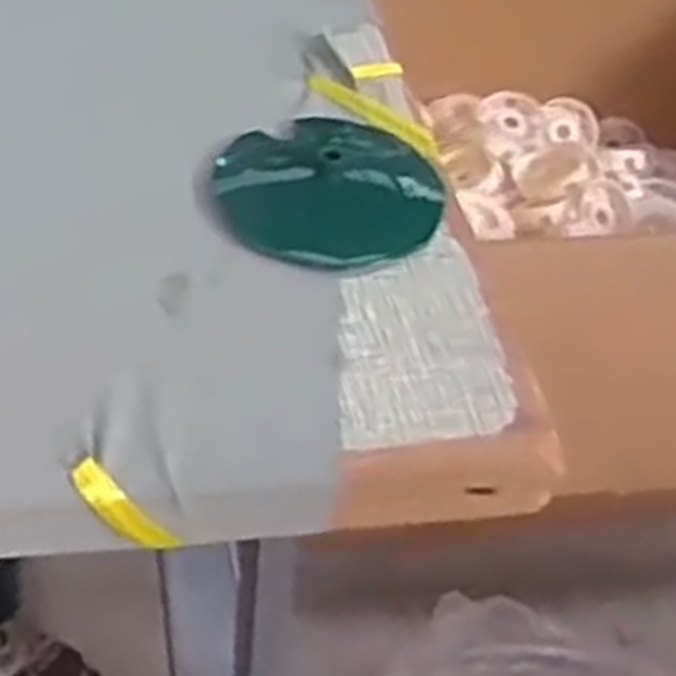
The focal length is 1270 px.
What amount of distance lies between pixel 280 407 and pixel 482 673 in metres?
0.773

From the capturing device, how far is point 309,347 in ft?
1.246

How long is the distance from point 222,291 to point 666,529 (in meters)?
0.860

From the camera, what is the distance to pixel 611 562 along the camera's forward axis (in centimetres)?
117.6

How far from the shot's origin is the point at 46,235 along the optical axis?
0.415 metres

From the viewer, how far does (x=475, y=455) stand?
14.37 inches

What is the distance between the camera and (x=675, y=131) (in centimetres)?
164.6

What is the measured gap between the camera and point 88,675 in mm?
1022

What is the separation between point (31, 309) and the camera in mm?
388

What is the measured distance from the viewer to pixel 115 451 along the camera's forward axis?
1.124 ft

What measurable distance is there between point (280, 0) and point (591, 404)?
3.334ft

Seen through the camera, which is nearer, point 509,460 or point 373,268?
point 509,460

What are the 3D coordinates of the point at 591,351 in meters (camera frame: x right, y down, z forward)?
(0.263, 0.010, 1.406)

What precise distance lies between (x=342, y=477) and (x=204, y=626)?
531mm

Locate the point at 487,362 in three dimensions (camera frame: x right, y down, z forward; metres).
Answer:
(0.043, 0.006, 0.385)

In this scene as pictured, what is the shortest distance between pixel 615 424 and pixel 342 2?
1.034 m

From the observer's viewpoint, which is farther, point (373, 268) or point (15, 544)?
point (373, 268)

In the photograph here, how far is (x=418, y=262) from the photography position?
411 millimetres

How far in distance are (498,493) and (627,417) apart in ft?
3.662

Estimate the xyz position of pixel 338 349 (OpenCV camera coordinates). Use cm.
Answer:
(0.0, 0.3, 38.0)
